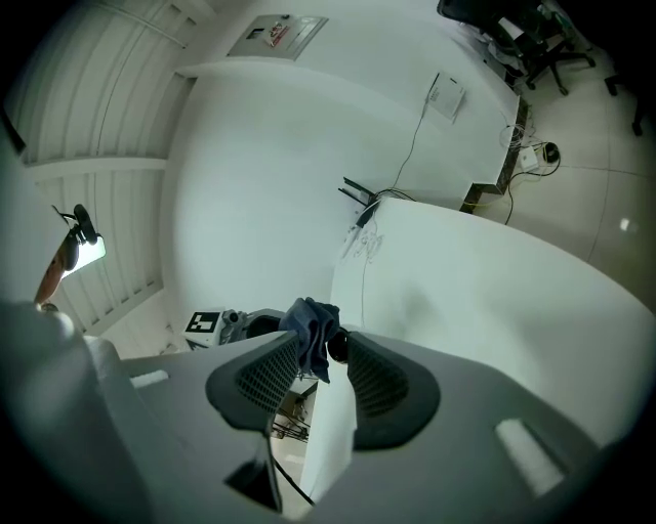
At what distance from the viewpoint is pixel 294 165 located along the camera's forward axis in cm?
93.9

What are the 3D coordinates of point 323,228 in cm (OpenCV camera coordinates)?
(-1.8, -20.4, 109.1)

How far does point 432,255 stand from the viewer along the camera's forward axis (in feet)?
0.817

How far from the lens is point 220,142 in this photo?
887 mm

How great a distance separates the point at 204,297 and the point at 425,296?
6.578 feet

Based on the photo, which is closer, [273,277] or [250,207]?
[250,207]

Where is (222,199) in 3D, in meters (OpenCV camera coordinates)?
(-0.816, -0.462, 1.052)

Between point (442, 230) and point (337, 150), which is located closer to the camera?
point (442, 230)

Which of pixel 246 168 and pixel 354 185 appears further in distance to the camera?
pixel 246 168

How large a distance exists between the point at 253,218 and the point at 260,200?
15.4 centimetres

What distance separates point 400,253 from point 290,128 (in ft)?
3.470

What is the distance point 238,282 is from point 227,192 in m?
0.799

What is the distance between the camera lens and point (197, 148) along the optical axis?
90.4 cm

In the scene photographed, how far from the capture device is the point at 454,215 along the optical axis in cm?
22.4

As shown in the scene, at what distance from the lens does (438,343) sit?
0.160 metres

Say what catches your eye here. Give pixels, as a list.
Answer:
- hanging cloth (311, 331)

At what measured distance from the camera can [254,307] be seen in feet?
4.634

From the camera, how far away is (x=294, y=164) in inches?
36.84
